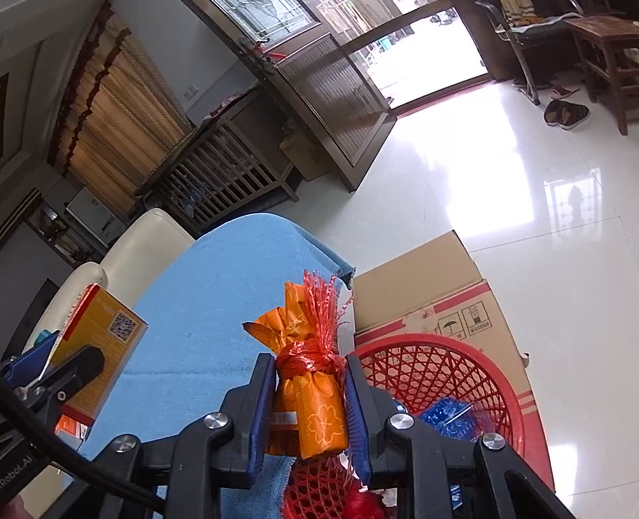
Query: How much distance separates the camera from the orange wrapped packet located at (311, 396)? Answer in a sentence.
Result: The z-distance from the camera to the orange wrapped packet located at (311, 396) is 0.09 m.
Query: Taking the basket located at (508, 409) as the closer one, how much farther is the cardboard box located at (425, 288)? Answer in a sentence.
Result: The depth gap between the basket located at (508, 409) and the farther cardboard box located at (425, 288) is 0.30 m.
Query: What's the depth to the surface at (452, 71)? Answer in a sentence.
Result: The camera sees the surface at (452, 71) at a depth of 2.03 m.
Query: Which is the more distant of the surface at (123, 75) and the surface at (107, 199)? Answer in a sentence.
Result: Looking at the surface at (123, 75) and the surface at (107, 199), the one further back is the surface at (107, 199).
